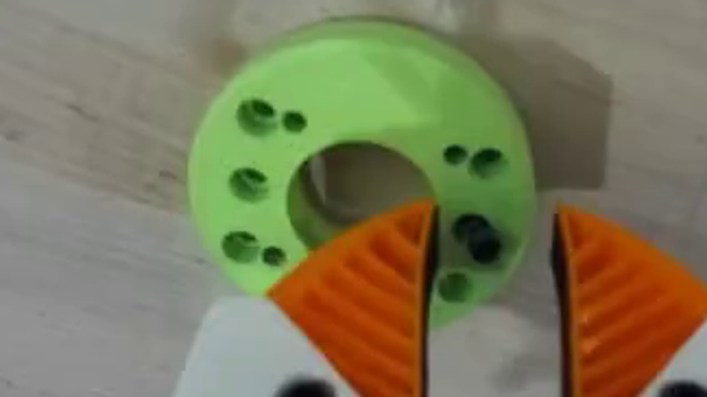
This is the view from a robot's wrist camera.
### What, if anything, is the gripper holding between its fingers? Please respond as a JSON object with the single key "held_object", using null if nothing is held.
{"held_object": null}

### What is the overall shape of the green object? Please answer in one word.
Ring

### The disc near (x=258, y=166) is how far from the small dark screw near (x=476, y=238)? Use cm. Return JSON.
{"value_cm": 6.2}

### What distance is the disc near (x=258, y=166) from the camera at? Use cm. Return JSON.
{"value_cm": 20.5}

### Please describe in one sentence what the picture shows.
A gripper with two orange, ridged fingers is positioned above a lime-green ring with several holes, one of which has a small black peg-like part in it, on a pale wooden surface.

